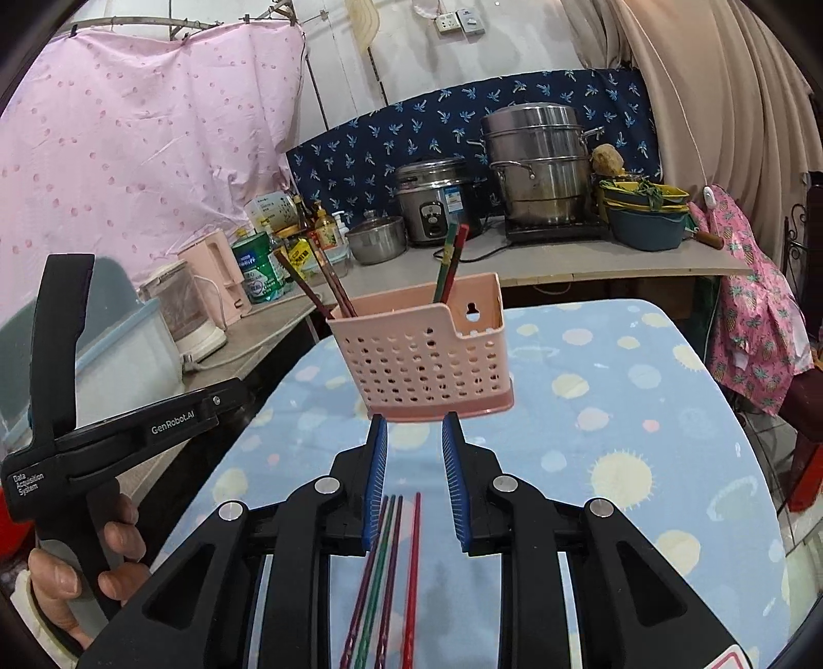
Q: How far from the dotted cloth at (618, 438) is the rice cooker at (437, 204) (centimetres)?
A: 77.1cm.
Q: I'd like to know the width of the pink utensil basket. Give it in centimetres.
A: 17.7cm.
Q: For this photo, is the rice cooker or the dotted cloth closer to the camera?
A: The dotted cloth.
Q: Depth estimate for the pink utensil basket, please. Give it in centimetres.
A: 32.7cm.
